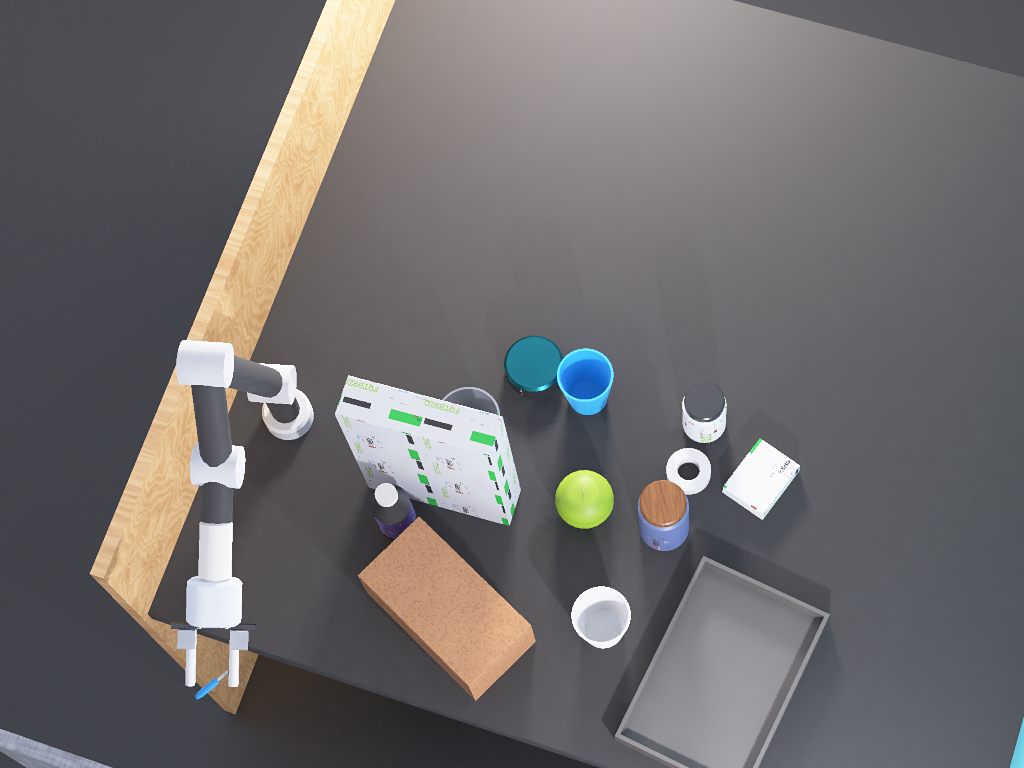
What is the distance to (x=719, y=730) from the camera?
3.050m

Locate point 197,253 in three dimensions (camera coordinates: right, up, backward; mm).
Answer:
(-567, 235, -4079)

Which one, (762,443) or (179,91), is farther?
(179,91)

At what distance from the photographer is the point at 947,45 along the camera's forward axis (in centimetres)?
410.3

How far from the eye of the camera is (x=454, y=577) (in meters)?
3.051

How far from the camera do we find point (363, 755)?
375.1cm

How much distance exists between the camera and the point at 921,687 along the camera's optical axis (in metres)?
3.052

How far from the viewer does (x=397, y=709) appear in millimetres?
3772

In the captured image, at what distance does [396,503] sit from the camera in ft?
10.048

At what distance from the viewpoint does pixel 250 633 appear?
3148 mm

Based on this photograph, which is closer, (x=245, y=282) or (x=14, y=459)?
(x=245, y=282)

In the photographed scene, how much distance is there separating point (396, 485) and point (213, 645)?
0.604 metres

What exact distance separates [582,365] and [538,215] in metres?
0.267

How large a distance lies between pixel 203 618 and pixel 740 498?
0.774 meters

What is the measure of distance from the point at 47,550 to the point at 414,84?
110.7 cm

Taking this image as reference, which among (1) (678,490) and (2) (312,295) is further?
(2) (312,295)

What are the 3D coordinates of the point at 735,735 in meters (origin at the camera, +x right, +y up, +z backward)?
(0.301, -0.473, -3.046)

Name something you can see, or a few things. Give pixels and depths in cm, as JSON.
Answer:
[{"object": "can", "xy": [533, 366], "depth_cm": 321.1}]
